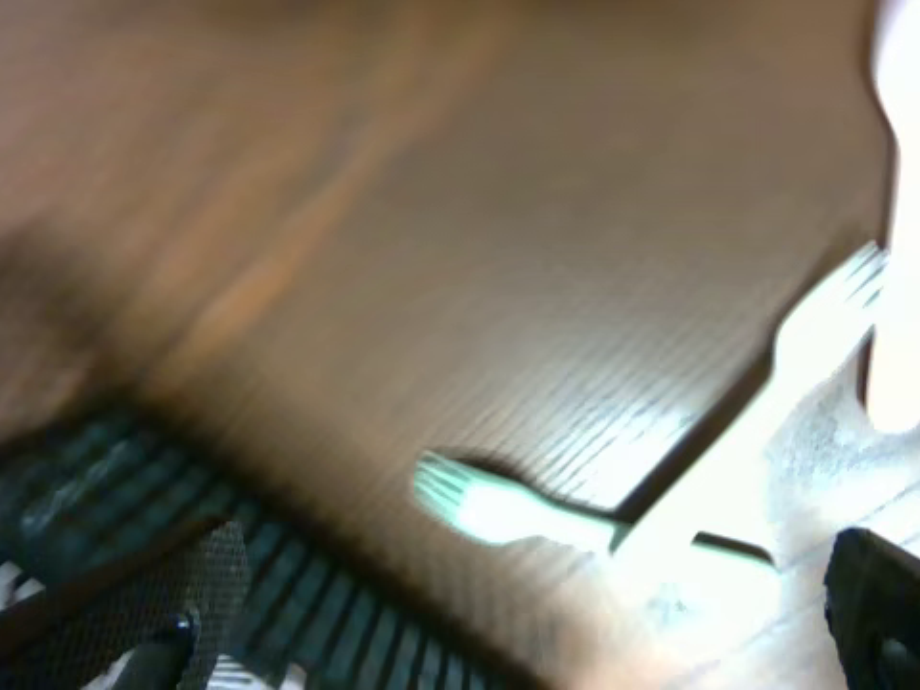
Taking the white fork near (828,322) as the starting point, is the pale fork near (483,505) up or down in the frame?
A: up B: down
-> B: down
Across the image, toward the pale fork near (483,505), which way does the white fork near (828,322) need to go? Left or right?
A: right B: left
-> B: left
